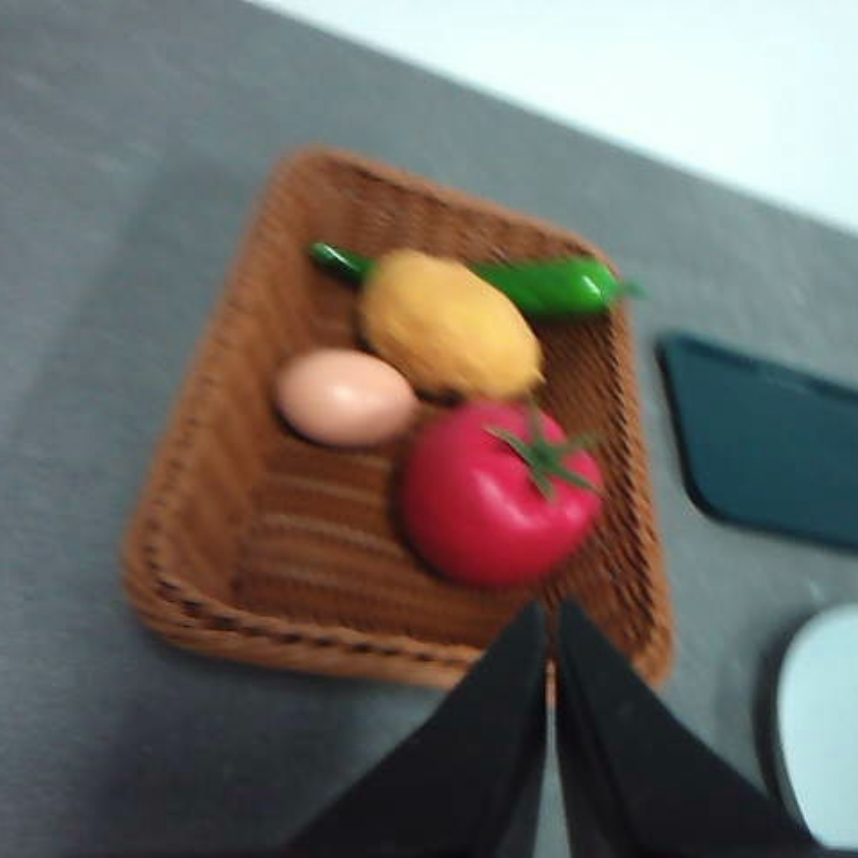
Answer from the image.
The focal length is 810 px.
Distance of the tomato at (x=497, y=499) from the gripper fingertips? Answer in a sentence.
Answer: It measures 7.2 inches.
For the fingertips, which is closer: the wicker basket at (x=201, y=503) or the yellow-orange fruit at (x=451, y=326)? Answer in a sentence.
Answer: The answer is the wicker basket.
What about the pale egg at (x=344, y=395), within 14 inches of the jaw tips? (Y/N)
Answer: Y
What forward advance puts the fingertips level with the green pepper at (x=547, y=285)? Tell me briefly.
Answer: About 12.9 inches.
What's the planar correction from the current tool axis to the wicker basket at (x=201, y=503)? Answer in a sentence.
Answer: You'd move 5.0 inches left and 2.2 inches down.
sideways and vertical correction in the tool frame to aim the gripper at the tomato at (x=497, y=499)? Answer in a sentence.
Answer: To center the tomato at (x=497, y=499) on the tool axis, the gripper moves 0.8 inches left and 2.4 inches down.
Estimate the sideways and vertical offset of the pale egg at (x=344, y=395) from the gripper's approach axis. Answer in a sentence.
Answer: The gripper should go 3.5 inches left and 1.4 inches down.
